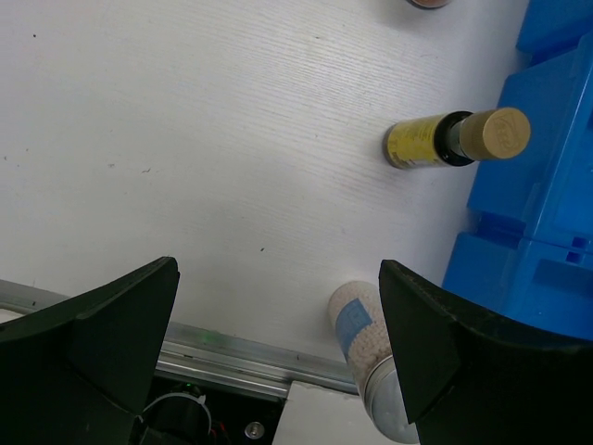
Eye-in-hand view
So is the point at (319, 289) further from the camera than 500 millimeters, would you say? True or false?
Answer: False.
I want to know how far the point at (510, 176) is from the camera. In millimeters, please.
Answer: Roughly 297 millimeters.
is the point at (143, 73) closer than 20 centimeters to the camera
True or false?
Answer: False.
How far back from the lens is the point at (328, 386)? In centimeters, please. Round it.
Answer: 38 centimeters from the camera.
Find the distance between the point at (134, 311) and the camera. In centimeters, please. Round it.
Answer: Close to 11 centimeters.
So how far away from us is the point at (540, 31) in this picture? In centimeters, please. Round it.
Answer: About 30 centimeters from the camera.
